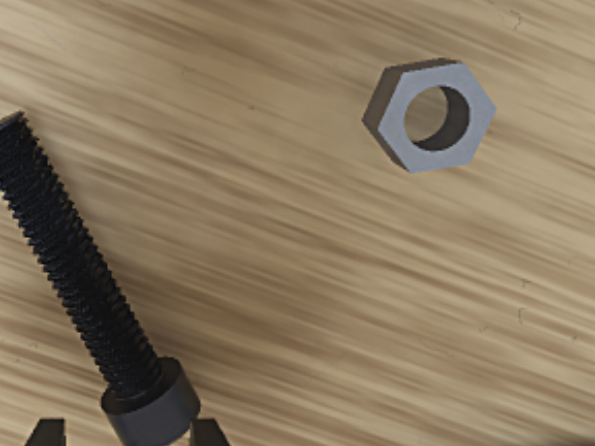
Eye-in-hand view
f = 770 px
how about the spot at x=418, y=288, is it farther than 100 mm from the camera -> yes
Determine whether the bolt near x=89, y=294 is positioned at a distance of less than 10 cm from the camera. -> no
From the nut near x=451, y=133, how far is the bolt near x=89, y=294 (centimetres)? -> My estimate is 10.2 cm.
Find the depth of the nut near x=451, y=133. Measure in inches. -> The nut near x=451, y=133 sits about 8.3 in away.
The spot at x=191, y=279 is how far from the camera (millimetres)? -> It's about 216 mm away.
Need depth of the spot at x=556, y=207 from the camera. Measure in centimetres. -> 23.3 cm from the camera.
